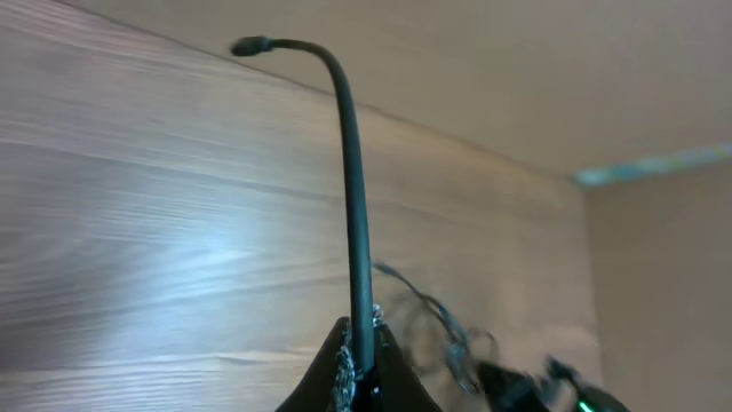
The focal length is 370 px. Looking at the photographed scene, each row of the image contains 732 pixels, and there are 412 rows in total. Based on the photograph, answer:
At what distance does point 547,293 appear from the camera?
840mm

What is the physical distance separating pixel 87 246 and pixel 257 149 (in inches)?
8.79

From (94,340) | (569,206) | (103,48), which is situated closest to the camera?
(94,340)

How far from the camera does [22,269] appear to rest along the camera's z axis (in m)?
0.35

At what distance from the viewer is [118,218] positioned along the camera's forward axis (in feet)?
1.31

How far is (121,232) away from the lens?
400mm

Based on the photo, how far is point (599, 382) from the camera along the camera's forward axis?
903 millimetres

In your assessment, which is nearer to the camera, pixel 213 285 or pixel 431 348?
pixel 213 285

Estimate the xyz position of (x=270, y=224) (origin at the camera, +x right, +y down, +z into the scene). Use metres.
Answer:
(-0.130, 0.025, 0.497)

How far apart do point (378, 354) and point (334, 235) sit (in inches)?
18.93

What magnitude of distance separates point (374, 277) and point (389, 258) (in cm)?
4.3

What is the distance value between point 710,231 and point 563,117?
45.6 centimetres

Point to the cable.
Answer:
[349, 161]

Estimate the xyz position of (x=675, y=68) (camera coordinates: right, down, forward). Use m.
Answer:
(0.433, -0.194, 0.516)

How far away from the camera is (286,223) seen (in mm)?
512

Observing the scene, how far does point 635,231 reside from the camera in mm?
899

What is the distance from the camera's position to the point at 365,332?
0.08m

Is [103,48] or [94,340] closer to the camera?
[94,340]
